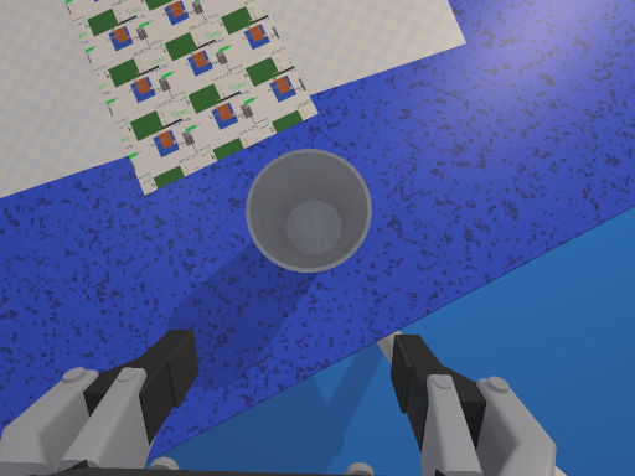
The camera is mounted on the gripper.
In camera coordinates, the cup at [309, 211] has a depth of 29.2 cm.
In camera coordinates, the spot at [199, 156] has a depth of 30.7 cm.
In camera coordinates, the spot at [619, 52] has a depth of 30.4 cm.
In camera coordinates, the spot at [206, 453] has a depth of 110.5 cm.
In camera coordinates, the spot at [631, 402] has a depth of 107.2 cm.
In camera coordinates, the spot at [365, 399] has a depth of 110.7 cm.
